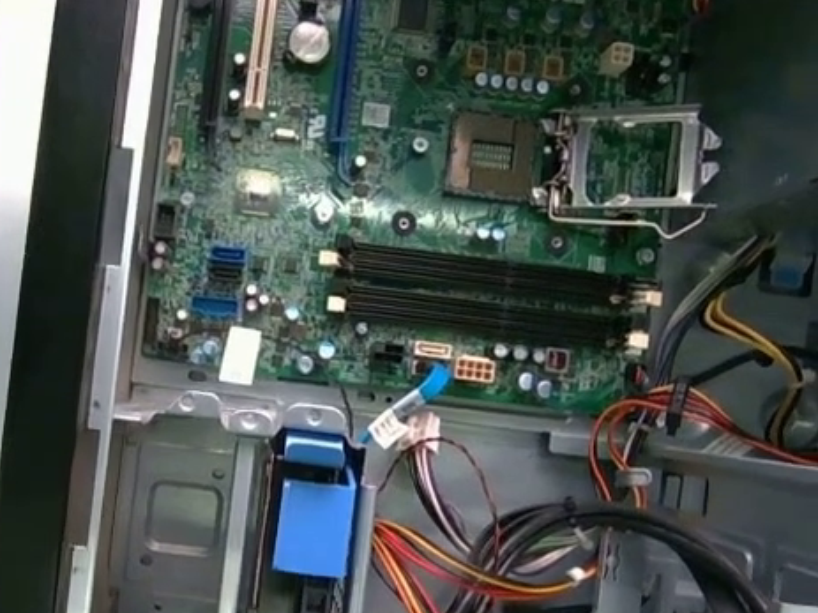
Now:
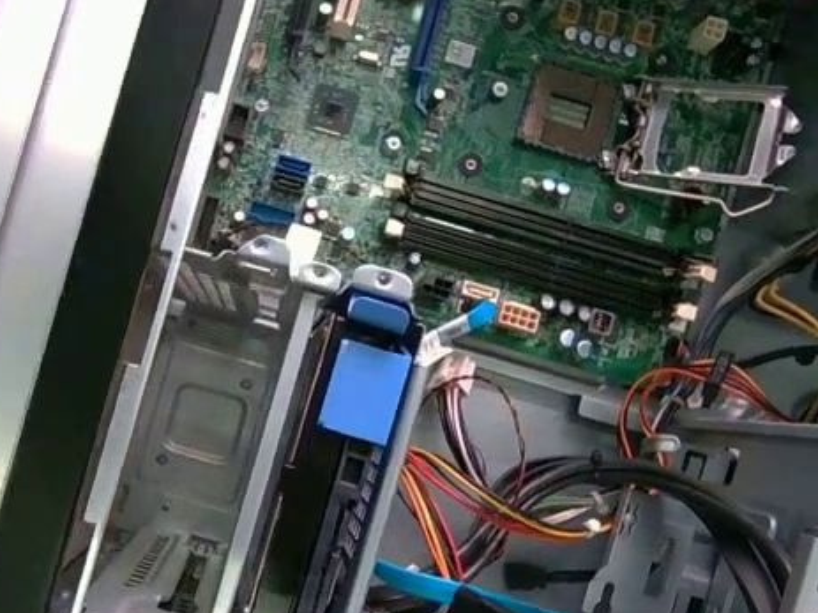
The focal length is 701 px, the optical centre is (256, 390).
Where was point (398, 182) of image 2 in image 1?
[332, 258]
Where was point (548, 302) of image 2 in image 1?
[501, 351]
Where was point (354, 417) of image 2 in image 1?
[307, 557]
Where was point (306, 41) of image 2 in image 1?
[221, 128]
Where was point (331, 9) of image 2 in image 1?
[240, 94]
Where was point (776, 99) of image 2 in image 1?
[692, 117]
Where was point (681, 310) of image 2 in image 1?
[632, 339]
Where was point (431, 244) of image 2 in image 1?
[377, 310]
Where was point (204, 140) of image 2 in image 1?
[113, 311]
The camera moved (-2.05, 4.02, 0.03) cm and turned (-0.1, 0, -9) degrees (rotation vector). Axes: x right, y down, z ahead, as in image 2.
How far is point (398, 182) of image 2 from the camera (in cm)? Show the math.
In image 1: (332, 258)
Lens distortion: small
With the camera's turn undone = (332, 258) rotated by (0.1, 0, 9) degrees = (352, 270)
Shift in y = 270 − 182 = 88 px
Pixels from centre = 270 − 390 = -120 px
Depth = (focal length × move down − pixels from centre × move ahead) / shift = (701 × 4.02 − (-120) × 0.03) / 88 = (2818.02 − (-3.6)) / 88 = 2821.62 / 88 = 32.1 cm
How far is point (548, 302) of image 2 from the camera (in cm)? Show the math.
In image 1: (501, 351)
Lens distortion: small
With the camera's turn undone = (501, 351) rotated by (0.1, 0, 9) degrees = (504, 389)
Shift in y = 389 − 302 = 87 px
Pixels from centre = 389 − 390 = -1 px
Depth = (focal length × move down − pixels from centre × move ahead) / shift = (701 × 4.02 − (-1) × 0.03) / 87 = (2818.02 − (-0.03)) / 87 = 2818.05 / 87 = 32.4 cm
